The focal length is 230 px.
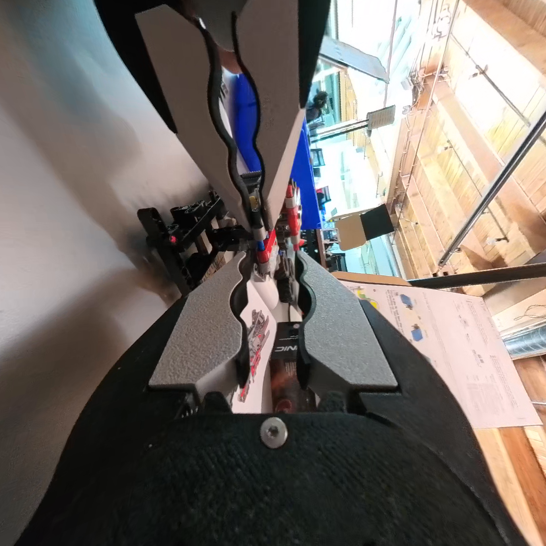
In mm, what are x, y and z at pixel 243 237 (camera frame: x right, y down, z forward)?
(-22, -26, 168)

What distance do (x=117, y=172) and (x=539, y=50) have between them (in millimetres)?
4451

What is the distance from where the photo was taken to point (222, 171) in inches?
4.68

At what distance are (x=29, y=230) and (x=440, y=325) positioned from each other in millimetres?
648

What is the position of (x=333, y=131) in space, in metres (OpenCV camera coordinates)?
(1.106, -2.585, 4.193)

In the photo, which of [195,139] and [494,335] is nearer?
[195,139]

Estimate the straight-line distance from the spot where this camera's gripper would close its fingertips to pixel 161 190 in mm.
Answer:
96

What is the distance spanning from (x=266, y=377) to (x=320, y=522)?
0.302m

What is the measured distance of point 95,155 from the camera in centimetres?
12.2

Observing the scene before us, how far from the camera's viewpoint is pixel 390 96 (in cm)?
459.0

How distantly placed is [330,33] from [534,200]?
455.8 cm

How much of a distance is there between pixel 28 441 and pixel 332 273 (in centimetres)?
50.0

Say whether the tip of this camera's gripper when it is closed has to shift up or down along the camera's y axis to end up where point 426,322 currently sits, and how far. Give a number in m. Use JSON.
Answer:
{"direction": "down", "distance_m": 0.124}

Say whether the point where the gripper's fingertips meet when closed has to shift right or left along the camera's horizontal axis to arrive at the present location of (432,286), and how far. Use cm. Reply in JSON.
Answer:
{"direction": "right", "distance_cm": 58.5}

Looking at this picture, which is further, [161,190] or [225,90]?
[225,90]

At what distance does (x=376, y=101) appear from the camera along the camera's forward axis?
4567 millimetres

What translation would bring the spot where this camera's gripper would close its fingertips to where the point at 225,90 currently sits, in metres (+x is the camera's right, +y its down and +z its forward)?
(-0.069, -0.253, 0.182)

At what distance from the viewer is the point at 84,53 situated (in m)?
0.125

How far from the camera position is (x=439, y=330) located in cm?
50.6

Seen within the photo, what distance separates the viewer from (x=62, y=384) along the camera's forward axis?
0.093 metres

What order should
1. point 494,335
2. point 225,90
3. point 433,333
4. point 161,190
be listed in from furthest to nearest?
point 494,335 > point 433,333 > point 225,90 > point 161,190

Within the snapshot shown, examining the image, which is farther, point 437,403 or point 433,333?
point 433,333

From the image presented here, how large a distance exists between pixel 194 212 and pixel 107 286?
0.227ft

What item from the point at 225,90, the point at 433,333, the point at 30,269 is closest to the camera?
the point at 30,269

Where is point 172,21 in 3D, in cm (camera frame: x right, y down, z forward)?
(-3.9, -9.9, 9.0)

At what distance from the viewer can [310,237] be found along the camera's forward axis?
7.191ft

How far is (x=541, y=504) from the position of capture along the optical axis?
344.8cm
